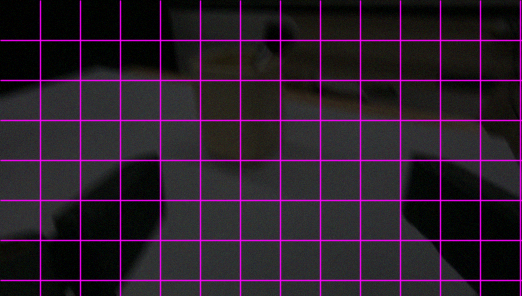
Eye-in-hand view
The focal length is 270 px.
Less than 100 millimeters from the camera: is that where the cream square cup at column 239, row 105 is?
no
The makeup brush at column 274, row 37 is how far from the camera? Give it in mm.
275
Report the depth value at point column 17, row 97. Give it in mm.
515
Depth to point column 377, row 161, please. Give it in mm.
305
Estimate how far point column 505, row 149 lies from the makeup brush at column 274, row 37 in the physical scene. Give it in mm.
304
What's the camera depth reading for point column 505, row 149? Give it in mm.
317
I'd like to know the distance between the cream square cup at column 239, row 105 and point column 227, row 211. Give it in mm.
101
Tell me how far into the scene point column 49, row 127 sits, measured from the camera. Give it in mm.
401
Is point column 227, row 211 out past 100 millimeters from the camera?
yes
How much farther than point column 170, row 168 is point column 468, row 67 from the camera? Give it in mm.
845
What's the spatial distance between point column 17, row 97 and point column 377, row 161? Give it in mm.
649
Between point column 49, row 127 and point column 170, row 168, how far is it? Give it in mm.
242
